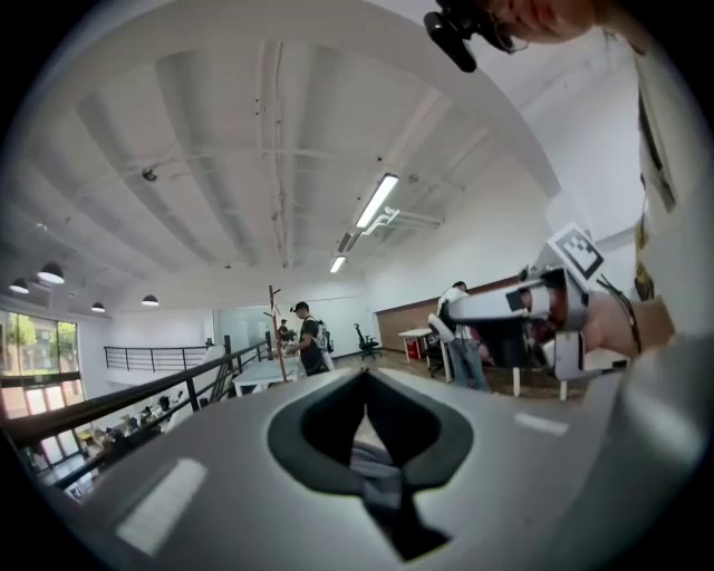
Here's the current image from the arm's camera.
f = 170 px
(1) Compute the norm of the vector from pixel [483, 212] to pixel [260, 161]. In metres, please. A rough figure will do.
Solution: 3.40 m
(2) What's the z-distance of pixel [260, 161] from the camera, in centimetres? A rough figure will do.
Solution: 182 cm
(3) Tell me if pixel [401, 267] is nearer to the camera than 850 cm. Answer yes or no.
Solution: Yes
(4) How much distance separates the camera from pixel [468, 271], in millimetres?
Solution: 2637 mm
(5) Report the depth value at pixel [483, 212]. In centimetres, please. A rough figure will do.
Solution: 220 cm
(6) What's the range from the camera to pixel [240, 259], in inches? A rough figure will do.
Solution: 186 in
